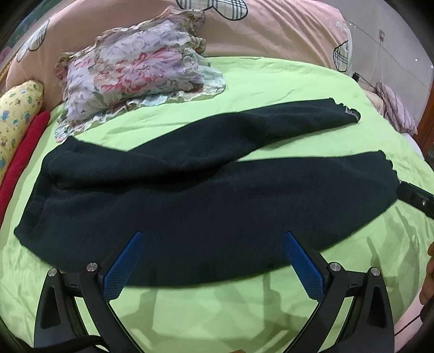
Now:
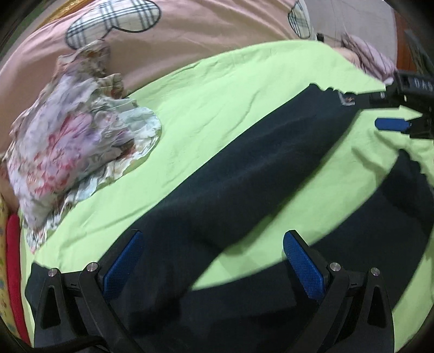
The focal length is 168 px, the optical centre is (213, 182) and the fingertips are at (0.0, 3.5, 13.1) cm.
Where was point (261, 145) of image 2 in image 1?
[291, 109]
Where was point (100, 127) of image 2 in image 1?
[185, 65]
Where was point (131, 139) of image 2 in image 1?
[202, 84]
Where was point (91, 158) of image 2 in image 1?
[169, 81]
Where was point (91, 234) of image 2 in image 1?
[149, 127]
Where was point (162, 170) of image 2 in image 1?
[224, 105]
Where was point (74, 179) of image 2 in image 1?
[147, 90]
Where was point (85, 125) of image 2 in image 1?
[175, 59]
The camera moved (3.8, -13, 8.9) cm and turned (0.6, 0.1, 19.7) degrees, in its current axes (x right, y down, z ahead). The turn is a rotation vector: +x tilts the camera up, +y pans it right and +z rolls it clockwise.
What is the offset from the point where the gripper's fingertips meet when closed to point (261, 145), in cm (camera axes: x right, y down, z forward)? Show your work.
In image 1: (291, 109)
Lens distortion: too large to triangulate
Depth by eye ~ 16.6 cm
Right of the camera ~ 5.0 cm
Down from the camera ~ -3.8 cm
From the fingertips = (right, down, depth) - fingertips = (5.0, -3.8, 16.6) - (0.0, 3.5, 13.1) = (5.0, -7.3, 3.5) cm
Between the fingers? no
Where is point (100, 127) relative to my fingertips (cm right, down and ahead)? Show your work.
In image 1: (185, 65)
Lens distortion: too large to triangulate
Depth by eye ~ 21.4 cm
Right of the camera ~ -18.2 cm
Down from the camera ~ -8.9 cm
From the fingertips = (right, down, depth) - fingertips = (-18.2, -8.9, 21.4) - (0.0, 3.5, 13.1) = (-18.2, -12.4, 8.3) cm
Between the fingers? no
